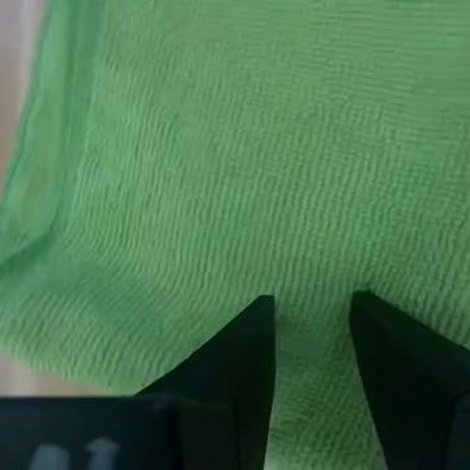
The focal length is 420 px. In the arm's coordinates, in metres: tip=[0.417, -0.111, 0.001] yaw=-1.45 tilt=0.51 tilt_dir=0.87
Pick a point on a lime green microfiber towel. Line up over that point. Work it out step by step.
Lime green microfiber towel: at (304, 150)
Where the gripper would land: (313, 312)
Gap right in the image ≈ -0.002 m
Gap up in the image ≈ 0.043 m
Image right, in the arm's axes = (cos(yaw), sin(yaw)) = (cos(-1.45), sin(-1.45)) = (0.121, -0.993)
Image up, in the arm's axes = (-sin(yaw), cos(yaw)) = (0.993, 0.121)
Move = gap right · image right + gap up · image up = -0.002 · (0.121, -0.993) + 0.043 · (0.993, 0.121) = (0.042, 0.007) m
New position = tip + move = (0.417, -0.111) + (0.042, 0.007) = (0.459, -0.104) m
Length of the move = √(0.042² + 0.007²) = 0.043 m
Lined up to begin with (within 0.02 m)? 0.043 ≥ 0.02, so no
